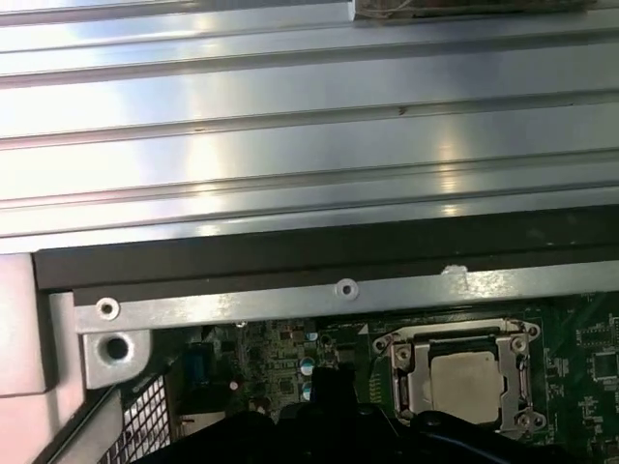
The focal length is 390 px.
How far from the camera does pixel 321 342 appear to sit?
0.231 m

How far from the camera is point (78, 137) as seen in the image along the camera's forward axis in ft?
0.814

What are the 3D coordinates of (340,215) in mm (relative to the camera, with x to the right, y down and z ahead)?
(23, -14, 258)

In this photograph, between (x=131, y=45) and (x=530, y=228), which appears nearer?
(x=530, y=228)

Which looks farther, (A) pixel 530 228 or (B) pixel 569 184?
(B) pixel 569 184

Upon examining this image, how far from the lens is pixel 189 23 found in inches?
9.67

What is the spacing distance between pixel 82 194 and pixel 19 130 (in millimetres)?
56

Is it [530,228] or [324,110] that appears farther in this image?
[324,110]

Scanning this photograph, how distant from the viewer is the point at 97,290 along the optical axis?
80mm

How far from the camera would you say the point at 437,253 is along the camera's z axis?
80 mm

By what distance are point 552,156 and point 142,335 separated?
28.1cm

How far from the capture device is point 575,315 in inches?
9.21

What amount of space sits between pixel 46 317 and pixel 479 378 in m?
0.224

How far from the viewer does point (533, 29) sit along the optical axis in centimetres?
25.1

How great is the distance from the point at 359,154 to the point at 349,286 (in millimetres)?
189

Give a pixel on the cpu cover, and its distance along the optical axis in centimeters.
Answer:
(412,381), 22.7 centimeters

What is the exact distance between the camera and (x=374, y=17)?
0.250 meters

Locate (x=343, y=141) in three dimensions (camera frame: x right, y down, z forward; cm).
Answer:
(2.4, -6.3, 25.5)
